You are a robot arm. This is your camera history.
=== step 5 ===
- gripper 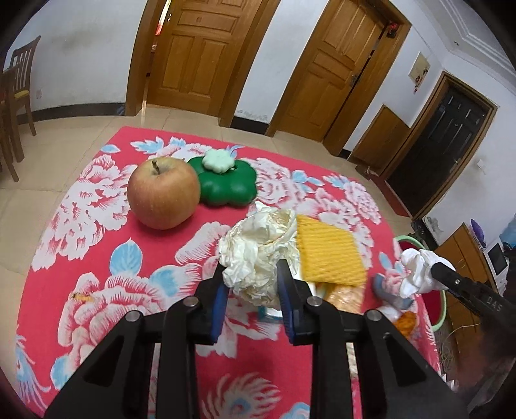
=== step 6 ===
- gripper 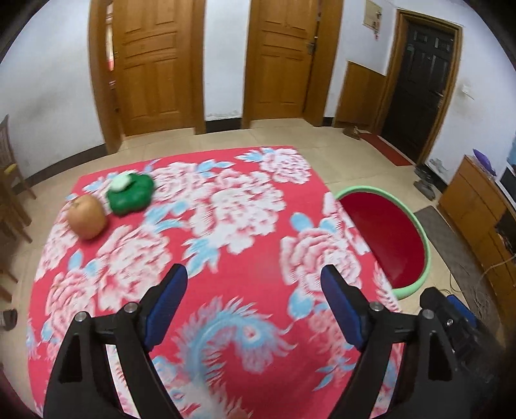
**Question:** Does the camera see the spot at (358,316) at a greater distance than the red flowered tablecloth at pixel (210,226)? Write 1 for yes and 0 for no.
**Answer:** 0

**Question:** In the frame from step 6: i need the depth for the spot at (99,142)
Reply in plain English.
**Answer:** That's 131.8 cm.

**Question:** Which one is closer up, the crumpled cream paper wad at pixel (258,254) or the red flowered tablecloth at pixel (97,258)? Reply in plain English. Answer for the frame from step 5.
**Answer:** The crumpled cream paper wad, by the look of it.

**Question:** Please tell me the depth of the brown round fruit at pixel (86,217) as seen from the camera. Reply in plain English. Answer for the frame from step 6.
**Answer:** It's about 20.3 cm away.

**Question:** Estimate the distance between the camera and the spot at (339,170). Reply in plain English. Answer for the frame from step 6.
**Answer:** Close to 145.2 cm.

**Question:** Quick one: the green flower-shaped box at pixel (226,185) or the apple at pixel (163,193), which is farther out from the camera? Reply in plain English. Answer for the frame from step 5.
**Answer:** The green flower-shaped box is further.

